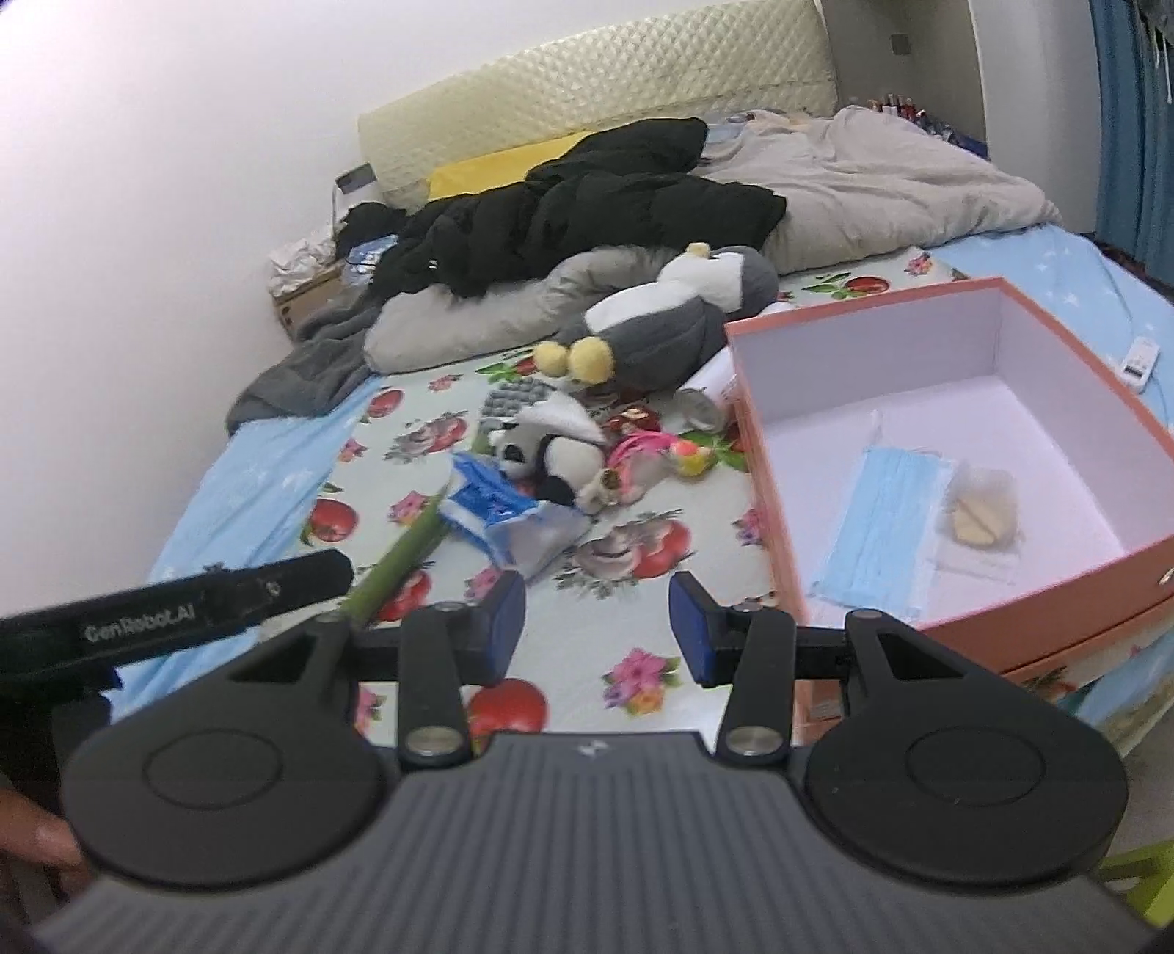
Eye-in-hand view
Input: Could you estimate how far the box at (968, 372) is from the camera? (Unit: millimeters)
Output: approximately 474 mm
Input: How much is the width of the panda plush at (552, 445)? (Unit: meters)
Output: approximately 0.119 m
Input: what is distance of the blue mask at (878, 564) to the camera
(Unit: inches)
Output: approximately 14.5 in
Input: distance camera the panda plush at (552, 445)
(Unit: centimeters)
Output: approximately 52.0 cm
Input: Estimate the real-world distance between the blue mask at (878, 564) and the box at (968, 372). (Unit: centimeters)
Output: approximately 27.1 cm
